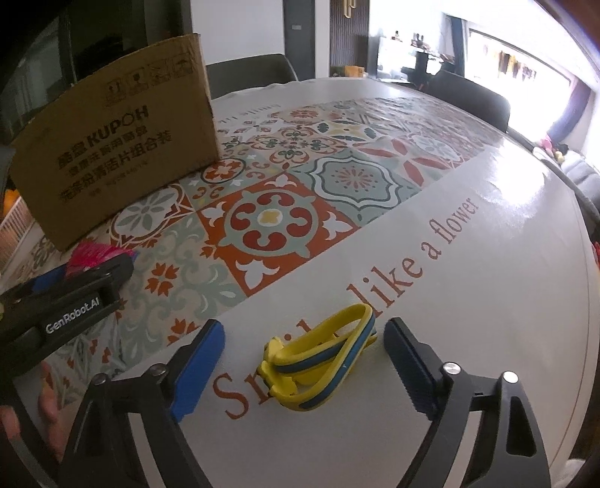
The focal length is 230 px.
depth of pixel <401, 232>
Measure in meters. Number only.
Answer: 0.163
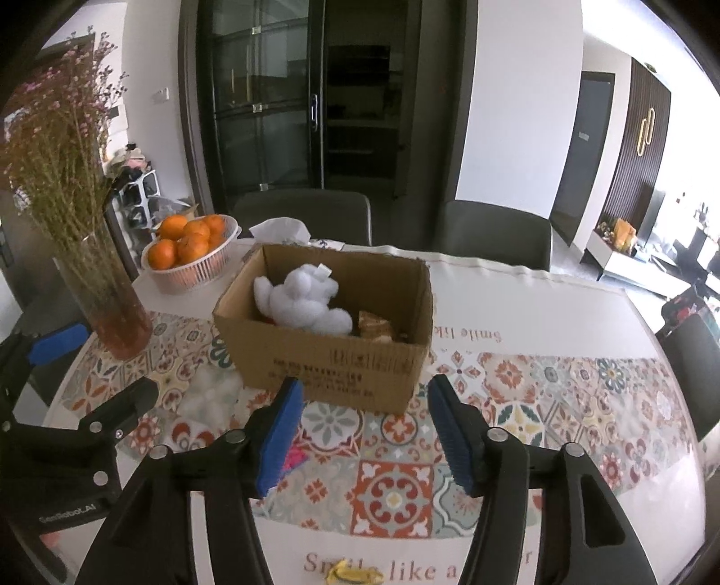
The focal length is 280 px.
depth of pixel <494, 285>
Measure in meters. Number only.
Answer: 0.573
